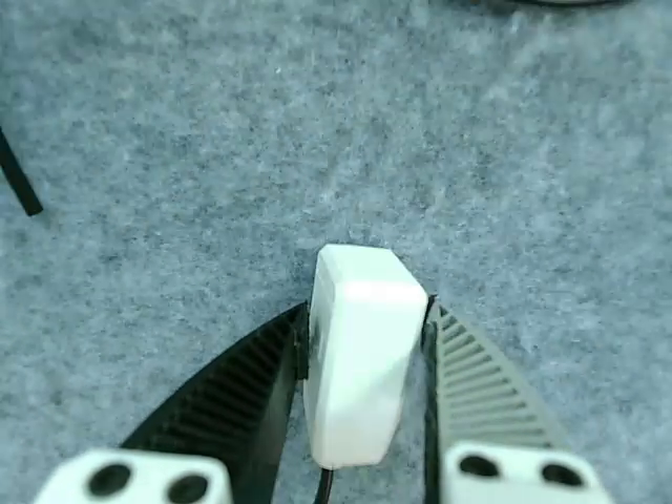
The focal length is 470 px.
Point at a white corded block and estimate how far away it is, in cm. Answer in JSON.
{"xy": [370, 303], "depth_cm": 10.2}
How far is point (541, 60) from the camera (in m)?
0.109
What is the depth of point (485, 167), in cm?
11.8
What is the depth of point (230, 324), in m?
0.133
